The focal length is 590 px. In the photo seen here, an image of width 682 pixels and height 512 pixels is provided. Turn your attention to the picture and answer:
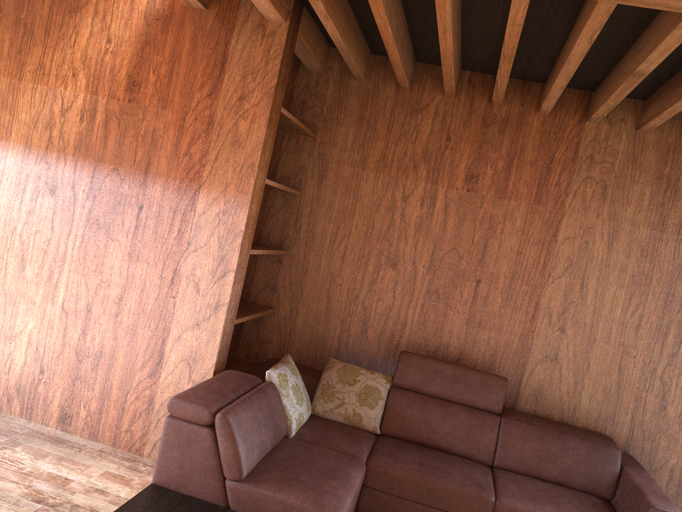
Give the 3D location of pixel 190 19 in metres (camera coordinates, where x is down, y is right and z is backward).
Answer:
(-1.21, -0.81, -2.98)

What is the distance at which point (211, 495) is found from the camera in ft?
7.79

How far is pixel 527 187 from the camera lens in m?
3.49

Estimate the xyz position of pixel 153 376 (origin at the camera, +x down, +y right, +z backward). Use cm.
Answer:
(60, -101, -303)

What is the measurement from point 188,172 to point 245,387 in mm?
1115

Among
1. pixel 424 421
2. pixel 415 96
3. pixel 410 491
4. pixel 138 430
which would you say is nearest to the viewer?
pixel 410 491

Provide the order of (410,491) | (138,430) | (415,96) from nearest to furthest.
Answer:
(410,491) → (138,430) → (415,96)

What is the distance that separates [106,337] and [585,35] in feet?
8.66

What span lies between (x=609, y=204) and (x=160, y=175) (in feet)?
8.21

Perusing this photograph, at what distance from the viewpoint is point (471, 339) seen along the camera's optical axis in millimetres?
3561

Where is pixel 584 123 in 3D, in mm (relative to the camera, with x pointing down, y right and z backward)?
(-792, 1359, -3434)

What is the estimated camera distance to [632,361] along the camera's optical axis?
11.1ft

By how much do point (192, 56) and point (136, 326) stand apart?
55.3 inches

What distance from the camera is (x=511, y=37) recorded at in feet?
7.97

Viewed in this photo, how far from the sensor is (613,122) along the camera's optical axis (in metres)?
3.41

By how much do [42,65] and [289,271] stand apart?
178 cm

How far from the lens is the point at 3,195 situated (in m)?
3.18

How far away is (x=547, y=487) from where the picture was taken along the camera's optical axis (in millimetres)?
3024

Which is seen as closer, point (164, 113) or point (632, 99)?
point (164, 113)

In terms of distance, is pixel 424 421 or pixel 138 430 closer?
pixel 138 430

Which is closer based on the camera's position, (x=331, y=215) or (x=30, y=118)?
(x=30, y=118)

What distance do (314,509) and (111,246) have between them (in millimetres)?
1700

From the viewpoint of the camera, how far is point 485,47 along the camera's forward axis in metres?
3.10
